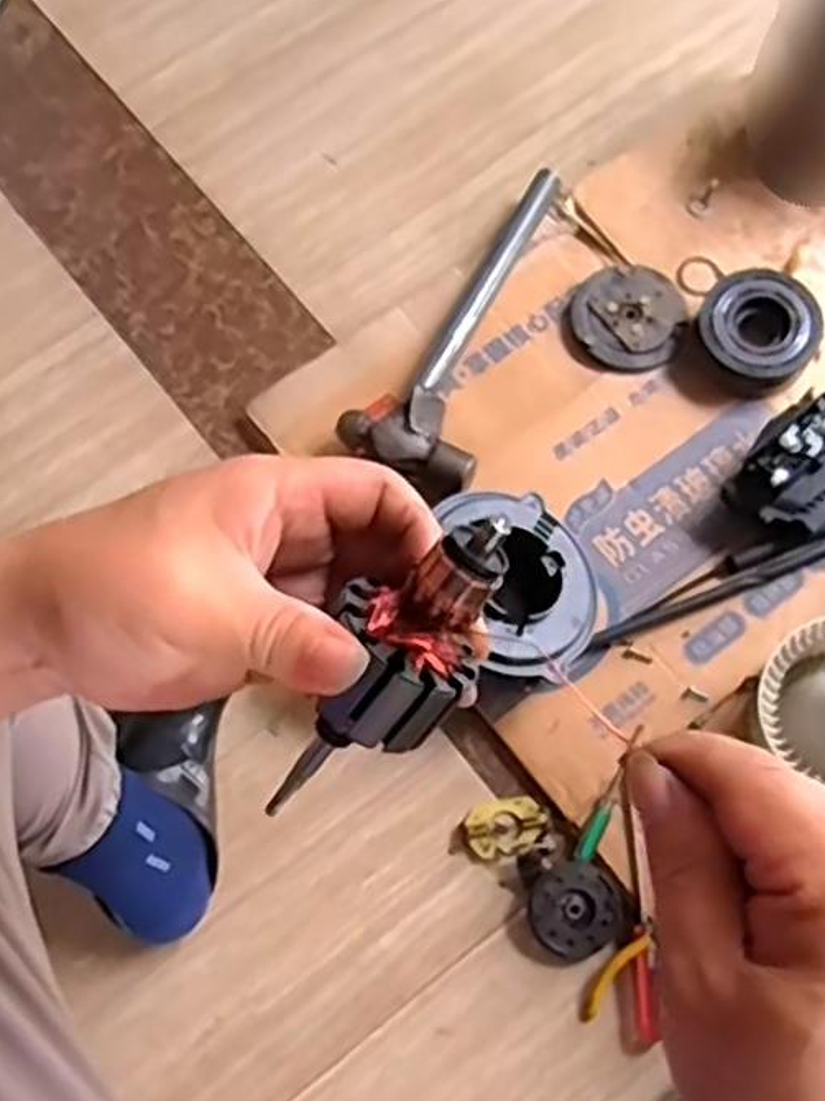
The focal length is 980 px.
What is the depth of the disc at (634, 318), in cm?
86.7
